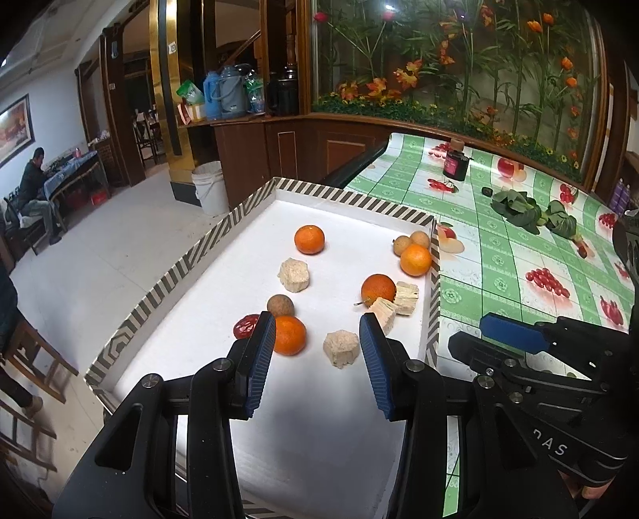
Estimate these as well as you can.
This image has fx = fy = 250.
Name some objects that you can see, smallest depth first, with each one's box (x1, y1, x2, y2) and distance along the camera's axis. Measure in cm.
white cardboard tray: [85, 178, 439, 519]; 13.1 cm
beige dried chunk: [323, 330, 360, 369]; 16.9 cm
red dried date: [233, 314, 260, 339]; 17.9 cm
beige dried chunk: [369, 297, 398, 335]; 18.3 cm
beige dried chunk: [394, 281, 419, 315]; 19.7 cm
beige dried chunk: [278, 258, 310, 293]; 22.5 cm
green leafy vegetable: [491, 190, 542, 234]; 34.2 cm
dark glass jar: [443, 139, 469, 181]; 45.5 cm
blue plastic jug: [203, 71, 222, 120]; 117.0 cm
blue plastic jug: [219, 65, 248, 119]; 120.7 cm
white plastic bucket: [192, 161, 229, 216]; 164.1 cm
wooden chair: [133, 117, 159, 165]; 305.4 cm

